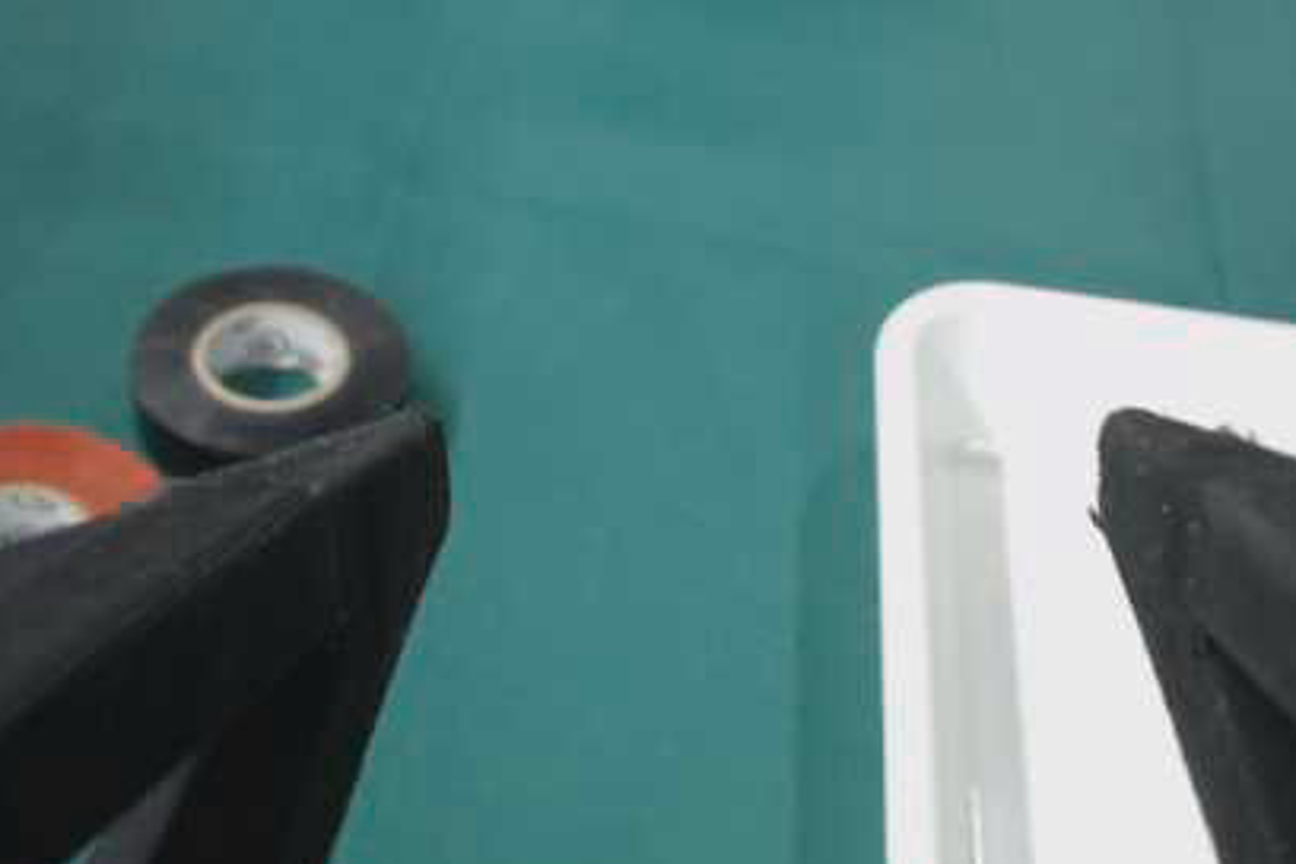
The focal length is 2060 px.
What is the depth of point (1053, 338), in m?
0.517
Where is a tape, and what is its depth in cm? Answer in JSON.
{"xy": [271, 357], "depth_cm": 49.6}
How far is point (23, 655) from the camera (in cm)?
9.7
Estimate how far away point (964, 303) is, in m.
0.511
